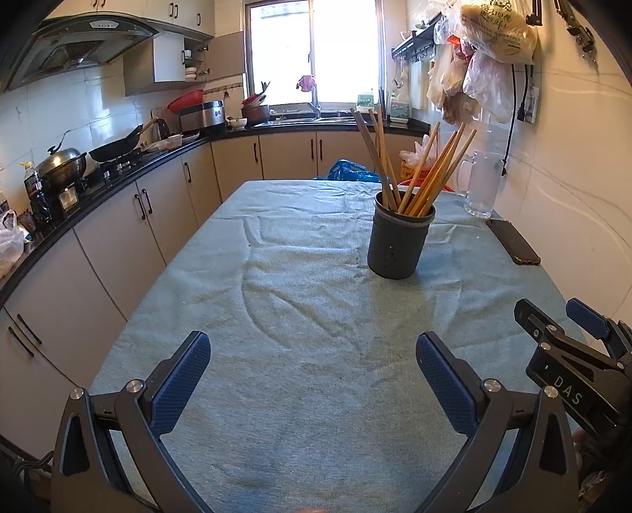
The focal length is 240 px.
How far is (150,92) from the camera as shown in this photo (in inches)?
45.19

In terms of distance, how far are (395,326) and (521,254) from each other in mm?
338

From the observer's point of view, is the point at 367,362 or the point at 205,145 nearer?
the point at 367,362

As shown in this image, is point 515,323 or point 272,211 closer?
point 515,323

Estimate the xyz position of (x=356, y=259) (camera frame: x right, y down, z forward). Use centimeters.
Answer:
(6.3, -0.6, 35.9)

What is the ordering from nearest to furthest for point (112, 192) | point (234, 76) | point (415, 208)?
1. point (415, 208)
2. point (112, 192)
3. point (234, 76)

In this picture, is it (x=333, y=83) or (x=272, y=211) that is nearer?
(x=272, y=211)

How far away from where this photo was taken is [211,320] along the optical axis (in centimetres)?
26.8

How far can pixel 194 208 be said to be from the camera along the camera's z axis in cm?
132.8

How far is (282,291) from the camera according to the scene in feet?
1.008

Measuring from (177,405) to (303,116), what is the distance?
2006 mm

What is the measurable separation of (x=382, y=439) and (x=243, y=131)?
5.352 ft

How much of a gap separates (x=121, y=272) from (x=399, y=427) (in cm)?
106.6

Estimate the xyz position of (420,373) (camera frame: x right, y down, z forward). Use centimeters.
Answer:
(10.7, 11.1, 20.9)

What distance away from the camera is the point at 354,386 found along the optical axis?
0.205 meters

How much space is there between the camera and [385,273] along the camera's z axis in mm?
321

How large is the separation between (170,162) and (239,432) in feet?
4.231

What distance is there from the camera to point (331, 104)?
1.690 m

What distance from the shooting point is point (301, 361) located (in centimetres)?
22.9

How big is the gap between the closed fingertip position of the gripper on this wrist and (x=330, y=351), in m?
0.123

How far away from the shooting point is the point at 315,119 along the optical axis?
1528 millimetres

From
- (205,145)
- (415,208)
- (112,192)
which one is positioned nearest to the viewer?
(415,208)

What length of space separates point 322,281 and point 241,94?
2010mm

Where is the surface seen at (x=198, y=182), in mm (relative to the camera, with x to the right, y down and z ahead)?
(-720, -498, 1333)

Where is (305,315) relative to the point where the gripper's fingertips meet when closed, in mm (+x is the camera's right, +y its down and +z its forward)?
(-9, 27, 147)

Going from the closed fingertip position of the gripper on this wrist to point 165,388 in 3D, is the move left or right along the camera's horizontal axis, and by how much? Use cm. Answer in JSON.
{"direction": "left", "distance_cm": 5.1}

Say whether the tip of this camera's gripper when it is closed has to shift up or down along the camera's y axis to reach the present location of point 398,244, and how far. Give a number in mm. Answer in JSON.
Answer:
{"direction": "up", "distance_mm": 58}
